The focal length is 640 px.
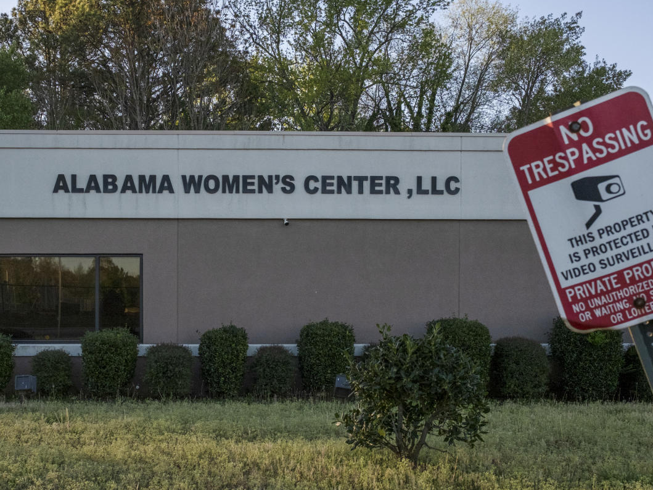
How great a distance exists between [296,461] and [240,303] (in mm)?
5156

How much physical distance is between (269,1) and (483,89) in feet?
36.1

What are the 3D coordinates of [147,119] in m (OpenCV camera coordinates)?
(-7.41, -5.18, 26.65)

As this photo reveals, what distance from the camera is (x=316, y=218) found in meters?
10.8

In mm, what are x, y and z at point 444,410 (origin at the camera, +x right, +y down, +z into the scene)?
(1070, 1491, 5768)

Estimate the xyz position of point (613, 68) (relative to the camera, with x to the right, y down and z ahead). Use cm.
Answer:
(1452, -892, 3224)

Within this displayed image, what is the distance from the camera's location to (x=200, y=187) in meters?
10.7

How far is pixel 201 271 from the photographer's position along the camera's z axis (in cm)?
1081

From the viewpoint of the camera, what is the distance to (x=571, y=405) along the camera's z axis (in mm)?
9347

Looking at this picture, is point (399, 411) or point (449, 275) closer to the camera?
point (399, 411)

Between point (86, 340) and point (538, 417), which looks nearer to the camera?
point (538, 417)

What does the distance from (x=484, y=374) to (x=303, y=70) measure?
20.5m

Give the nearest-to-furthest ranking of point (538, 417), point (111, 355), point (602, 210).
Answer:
point (602, 210)
point (538, 417)
point (111, 355)

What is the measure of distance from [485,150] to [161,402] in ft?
21.6

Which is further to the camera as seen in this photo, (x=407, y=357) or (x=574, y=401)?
(x=574, y=401)

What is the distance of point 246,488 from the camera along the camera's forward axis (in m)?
5.17

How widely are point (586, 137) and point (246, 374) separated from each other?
30.5 ft

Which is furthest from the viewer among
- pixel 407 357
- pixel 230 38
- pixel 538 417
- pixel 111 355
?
pixel 230 38

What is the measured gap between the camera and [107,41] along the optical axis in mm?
28504

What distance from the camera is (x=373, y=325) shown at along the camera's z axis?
1085cm

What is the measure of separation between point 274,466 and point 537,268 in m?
6.76

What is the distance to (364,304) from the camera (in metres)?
10.9

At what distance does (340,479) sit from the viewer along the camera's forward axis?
5.35m
